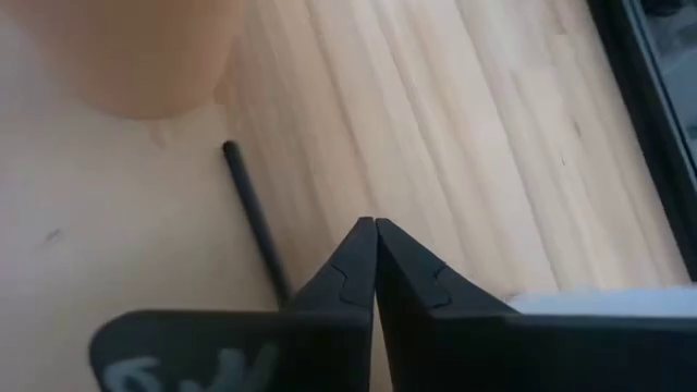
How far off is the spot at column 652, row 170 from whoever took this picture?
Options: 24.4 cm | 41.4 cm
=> 24.4 cm
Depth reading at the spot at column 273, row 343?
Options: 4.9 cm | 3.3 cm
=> 3.3 cm
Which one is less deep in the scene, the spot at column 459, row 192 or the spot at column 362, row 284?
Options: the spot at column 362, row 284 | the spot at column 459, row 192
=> the spot at column 362, row 284
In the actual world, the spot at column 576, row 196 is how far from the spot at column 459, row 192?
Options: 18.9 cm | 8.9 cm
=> 8.9 cm
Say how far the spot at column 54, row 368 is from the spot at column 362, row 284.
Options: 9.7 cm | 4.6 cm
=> 9.7 cm
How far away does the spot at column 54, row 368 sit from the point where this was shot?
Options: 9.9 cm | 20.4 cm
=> 9.9 cm
